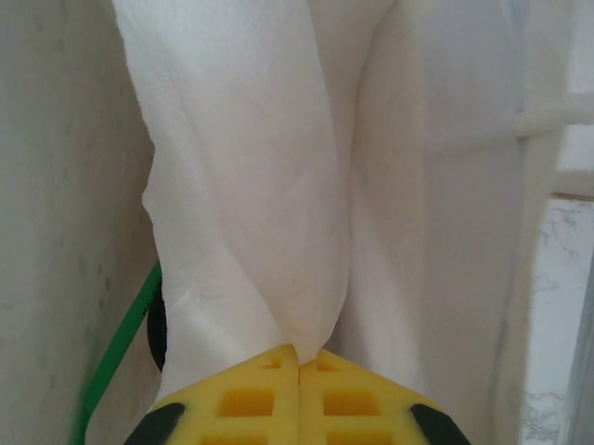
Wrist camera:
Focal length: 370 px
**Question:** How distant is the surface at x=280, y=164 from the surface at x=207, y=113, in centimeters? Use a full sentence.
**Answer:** The distance of the surface at x=207, y=113 from the surface at x=280, y=164 is about 2.5 centimeters.

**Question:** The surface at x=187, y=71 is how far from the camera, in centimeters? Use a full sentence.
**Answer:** From the viewpoint of this photo, the surface at x=187, y=71 is 10.0 centimeters away.

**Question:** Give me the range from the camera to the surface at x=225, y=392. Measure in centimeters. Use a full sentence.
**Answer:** The distance from the camera to the surface at x=225, y=392 is 7.0 centimeters.

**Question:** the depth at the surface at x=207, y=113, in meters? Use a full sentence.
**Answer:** Looking through the camera, the surface at x=207, y=113 is about 0.103 meters away.

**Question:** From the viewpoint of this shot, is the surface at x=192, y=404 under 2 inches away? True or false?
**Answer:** False.

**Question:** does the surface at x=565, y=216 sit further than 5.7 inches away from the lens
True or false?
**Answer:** True.

